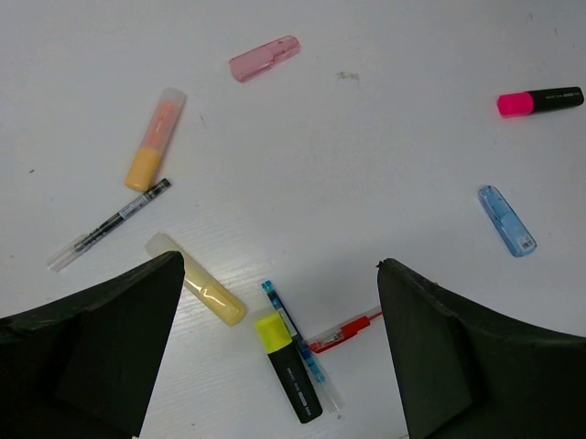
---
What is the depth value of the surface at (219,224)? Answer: Roughly 0.372 m from the viewpoint.
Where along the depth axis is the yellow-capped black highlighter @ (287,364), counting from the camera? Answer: Roughly 0.337 m.
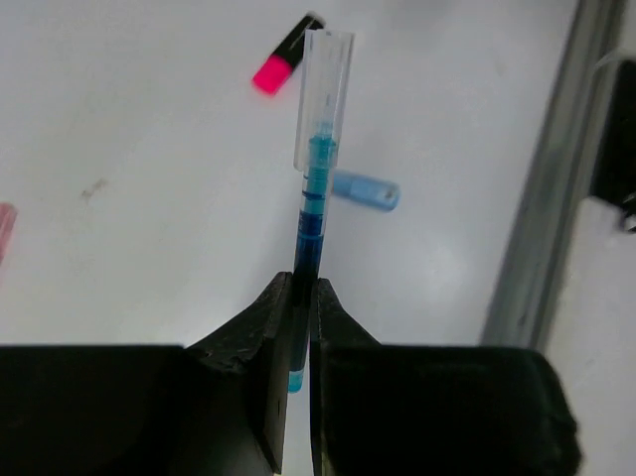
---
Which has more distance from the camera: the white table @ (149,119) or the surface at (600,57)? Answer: The surface at (600,57) is the farther one.
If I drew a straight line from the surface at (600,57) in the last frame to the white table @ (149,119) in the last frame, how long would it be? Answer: approx 0.539 m
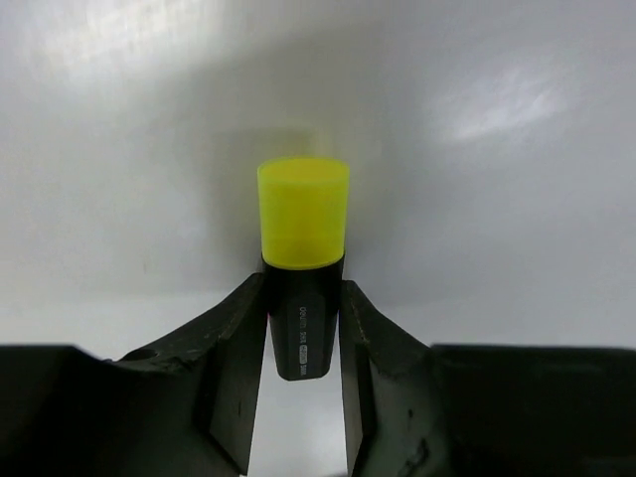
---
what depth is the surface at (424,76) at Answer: Maybe 0.116 m.
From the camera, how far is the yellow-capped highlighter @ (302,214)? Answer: The camera is 0.118 m from the yellow-capped highlighter @ (302,214).
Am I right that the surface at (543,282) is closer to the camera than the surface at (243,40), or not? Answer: nope
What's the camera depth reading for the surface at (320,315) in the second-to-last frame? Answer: Maybe 0.101 m.
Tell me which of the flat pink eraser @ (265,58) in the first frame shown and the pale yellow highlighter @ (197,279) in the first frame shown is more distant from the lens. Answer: The flat pink eraser, it's more distant.
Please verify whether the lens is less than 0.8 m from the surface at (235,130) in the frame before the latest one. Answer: yep
